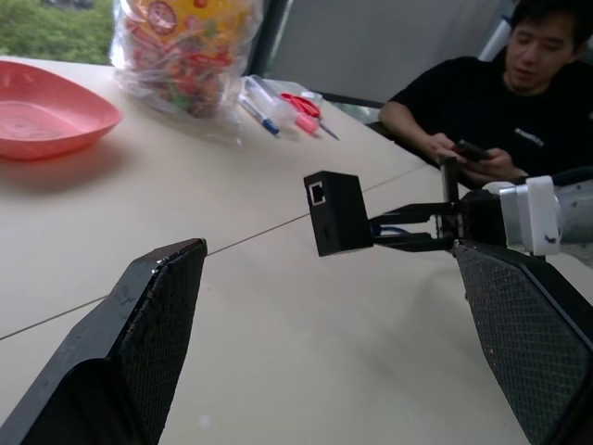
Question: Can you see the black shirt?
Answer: Yes

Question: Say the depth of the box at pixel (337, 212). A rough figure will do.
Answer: ~23 centimetres

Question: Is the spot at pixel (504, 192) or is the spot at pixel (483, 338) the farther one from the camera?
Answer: The spot at pixel (504, 192)

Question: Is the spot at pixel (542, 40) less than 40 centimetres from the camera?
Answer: No

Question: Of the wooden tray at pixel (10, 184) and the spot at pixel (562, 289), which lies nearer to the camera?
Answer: Not in frame

